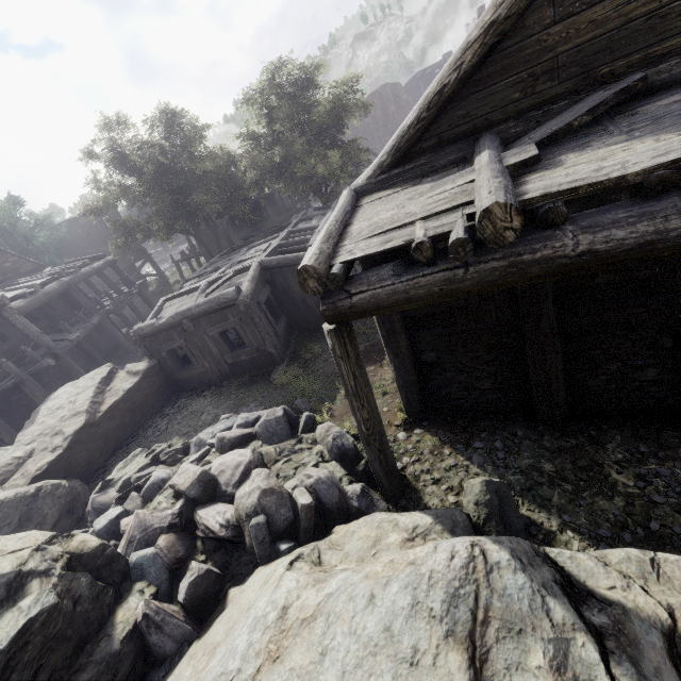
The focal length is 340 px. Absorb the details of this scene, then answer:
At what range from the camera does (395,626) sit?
3.11 meters

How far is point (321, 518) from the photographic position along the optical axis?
576 cm

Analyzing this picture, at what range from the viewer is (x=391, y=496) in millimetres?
6031

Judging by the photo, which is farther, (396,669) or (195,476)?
(195,476)

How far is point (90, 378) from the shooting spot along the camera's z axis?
11961mm

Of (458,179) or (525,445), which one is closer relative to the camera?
(458,179)

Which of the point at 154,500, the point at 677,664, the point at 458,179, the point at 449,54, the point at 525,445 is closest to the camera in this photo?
the point at 677,664

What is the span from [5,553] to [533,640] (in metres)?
6.32

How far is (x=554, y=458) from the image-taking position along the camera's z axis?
19.1 ft

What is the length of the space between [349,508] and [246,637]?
237 centimetres

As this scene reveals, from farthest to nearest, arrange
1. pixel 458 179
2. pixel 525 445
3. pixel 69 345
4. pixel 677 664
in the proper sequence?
pixel 69 345, pixel 525 445, pixel 458 179, pixel 677 664

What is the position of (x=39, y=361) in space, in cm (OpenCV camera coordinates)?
(-1195, 82, 1353)

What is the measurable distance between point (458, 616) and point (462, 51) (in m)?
6.20

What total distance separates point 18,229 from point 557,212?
35.9 meters

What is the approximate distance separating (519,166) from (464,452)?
4.89m

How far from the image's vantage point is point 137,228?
2364 centimetres

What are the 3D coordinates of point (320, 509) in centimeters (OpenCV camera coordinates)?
(-34, 289, 583)

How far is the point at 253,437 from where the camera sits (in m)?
7.96

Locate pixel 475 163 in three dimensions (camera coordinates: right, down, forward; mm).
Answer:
(1702, -2240, 4305)

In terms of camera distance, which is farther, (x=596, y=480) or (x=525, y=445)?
(x=525, y=445)

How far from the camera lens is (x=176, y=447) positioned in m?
8.87

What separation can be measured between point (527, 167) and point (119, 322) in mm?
31153

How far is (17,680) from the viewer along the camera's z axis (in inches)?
142
